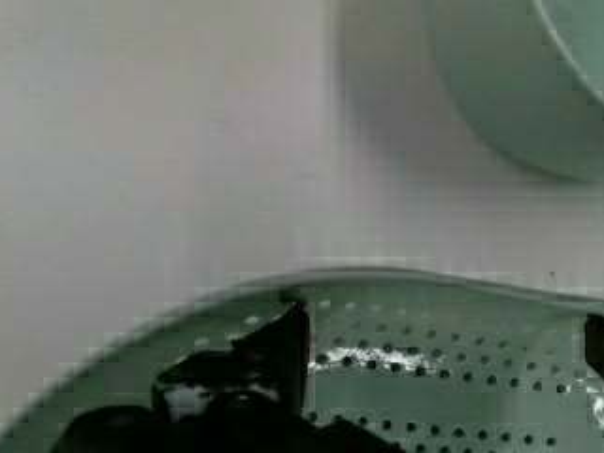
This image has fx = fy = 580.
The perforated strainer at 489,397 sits 20.4 cm from the camera.
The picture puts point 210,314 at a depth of 21.2 cm.
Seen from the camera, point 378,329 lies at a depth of 21.0 cm.
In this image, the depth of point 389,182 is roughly 21.8 cm.
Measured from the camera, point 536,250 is 22.4 cm away.
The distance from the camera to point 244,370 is 11.6 cm.
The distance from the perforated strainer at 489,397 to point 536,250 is 6.1 cm.
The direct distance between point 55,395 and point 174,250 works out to 6.7 cm.
